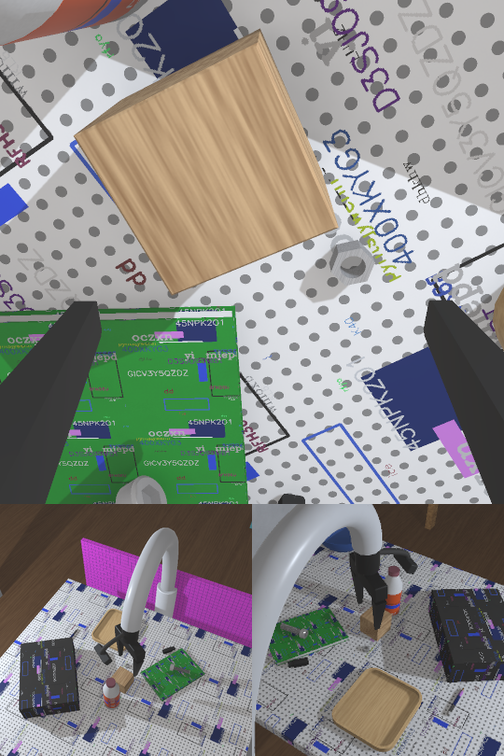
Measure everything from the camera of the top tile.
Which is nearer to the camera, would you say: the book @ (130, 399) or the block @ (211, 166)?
the block
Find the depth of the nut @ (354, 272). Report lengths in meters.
It's roughly 0.230 m from the lens.
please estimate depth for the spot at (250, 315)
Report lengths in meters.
Maybe 0.246 m.
